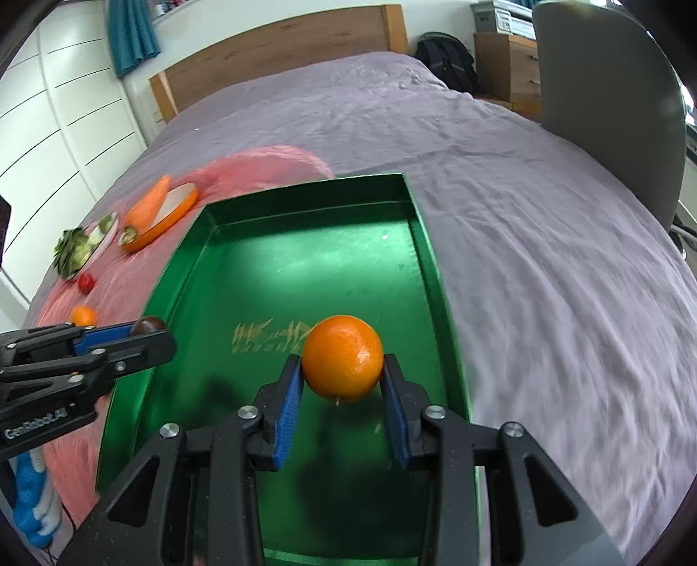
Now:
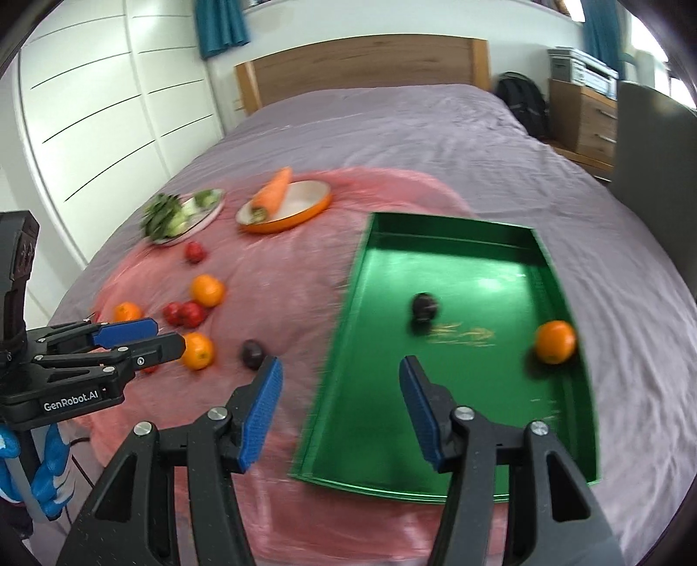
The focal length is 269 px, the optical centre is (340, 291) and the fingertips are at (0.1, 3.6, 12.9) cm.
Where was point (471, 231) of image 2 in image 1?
[327, 195]
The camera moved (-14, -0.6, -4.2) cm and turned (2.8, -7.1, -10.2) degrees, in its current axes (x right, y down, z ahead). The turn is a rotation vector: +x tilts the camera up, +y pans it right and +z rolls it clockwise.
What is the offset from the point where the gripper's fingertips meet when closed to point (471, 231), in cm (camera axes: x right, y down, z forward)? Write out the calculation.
In image 1: (327, 195)
Lens distortion: too large to triangulate
Depth by eye ≈ 30.8 cm
Right of the camera ≈ 16.8 cm
Down from the camera ≈ -7.7 cm
Offset = (right, down, depth) - fingertips = (16.8, -7.7, 30.8) - (0.1, 3.6, 12.9) = (16.7, -11.3, 17.9) cm
Between the fingers? no
